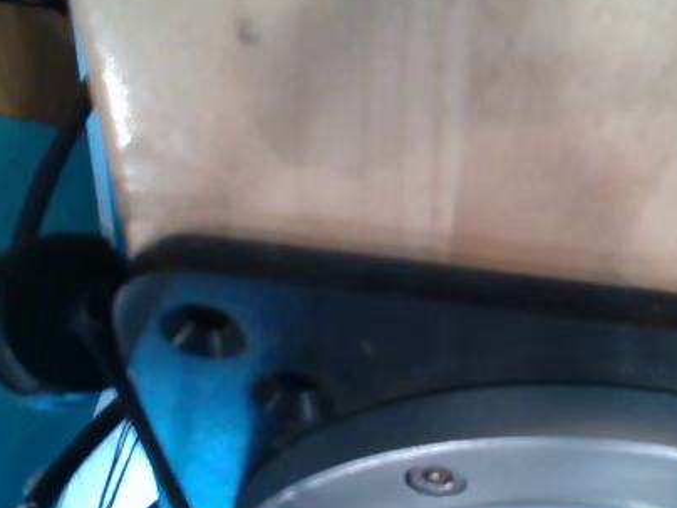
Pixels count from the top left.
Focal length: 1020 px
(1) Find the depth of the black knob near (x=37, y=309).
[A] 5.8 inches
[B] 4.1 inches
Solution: A
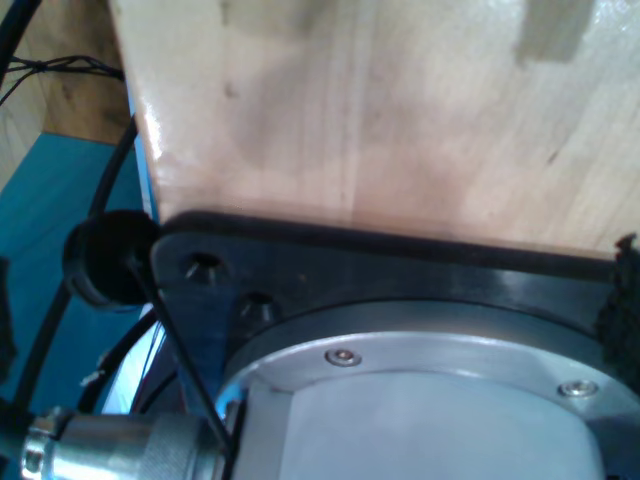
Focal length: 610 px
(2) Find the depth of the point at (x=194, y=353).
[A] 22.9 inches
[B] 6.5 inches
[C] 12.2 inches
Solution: B
